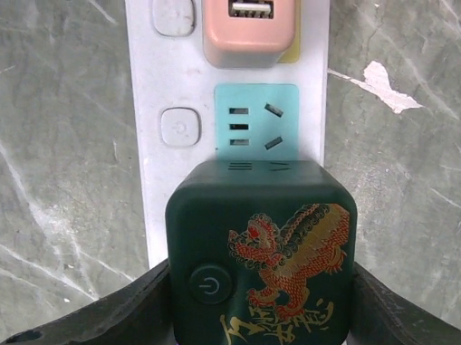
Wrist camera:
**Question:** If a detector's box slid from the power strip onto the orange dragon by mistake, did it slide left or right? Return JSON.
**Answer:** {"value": "right"}

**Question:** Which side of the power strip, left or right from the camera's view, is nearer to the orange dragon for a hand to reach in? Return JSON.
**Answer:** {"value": "right"}

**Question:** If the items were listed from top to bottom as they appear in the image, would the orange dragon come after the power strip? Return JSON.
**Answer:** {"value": "yes"}

